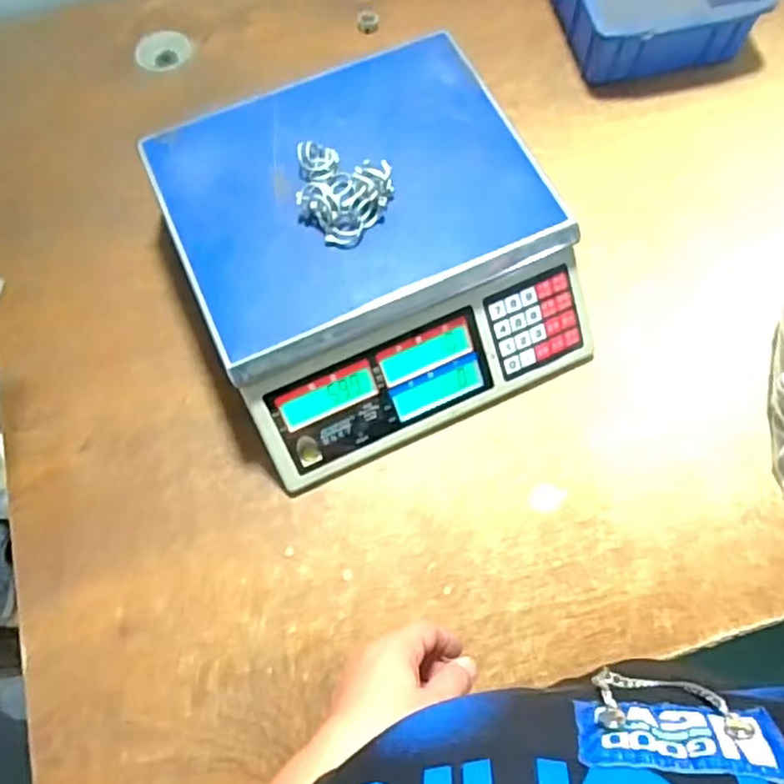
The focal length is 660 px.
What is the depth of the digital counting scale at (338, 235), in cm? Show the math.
Edges: (292, 83), (449, 423)
Actual span ≈ 30.9 cm
Apparent span = √((449 − 292)² + (423 − 83)²) = 374 px
Depth = focal length × actual span / apparent span = 660 × 30.9 / 374 = 54.5 cm
